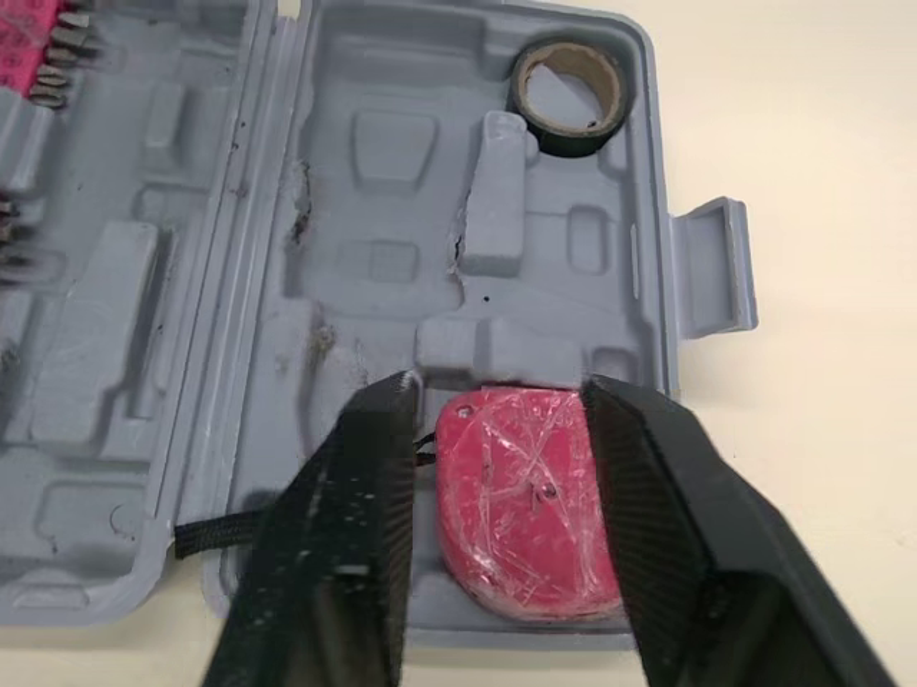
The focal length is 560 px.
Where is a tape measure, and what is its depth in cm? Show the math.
Position in the image: (529, 501)
Opposite edges: (496, 387), (538, 621)
Size in the image = √((538 - 496)² + (621 - 387)²) = 238 px
True size ≈ 5.8 cm
Depth = focal length · true size / size in the image = 560 · 5.8 / 238 = 13.6 cm
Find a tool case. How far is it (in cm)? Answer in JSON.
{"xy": [357, 188], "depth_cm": 17.5}
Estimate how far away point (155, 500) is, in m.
0.13
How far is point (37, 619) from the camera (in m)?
0.12
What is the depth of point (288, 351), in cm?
15.1
